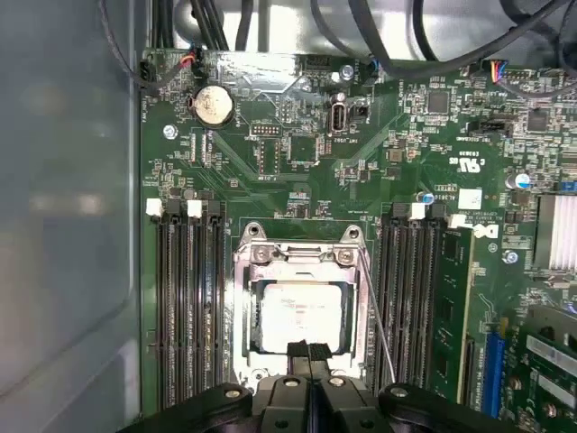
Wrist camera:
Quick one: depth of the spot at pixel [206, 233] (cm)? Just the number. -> 19.9
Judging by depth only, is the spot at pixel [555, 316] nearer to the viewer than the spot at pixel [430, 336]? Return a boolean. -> true
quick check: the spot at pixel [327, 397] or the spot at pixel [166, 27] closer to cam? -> spot at pixel [327, 397]
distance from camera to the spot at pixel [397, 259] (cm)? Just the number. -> 20.5
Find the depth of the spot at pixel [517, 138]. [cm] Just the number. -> 20.4
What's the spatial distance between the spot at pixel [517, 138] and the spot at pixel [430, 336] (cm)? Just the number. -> 12.6
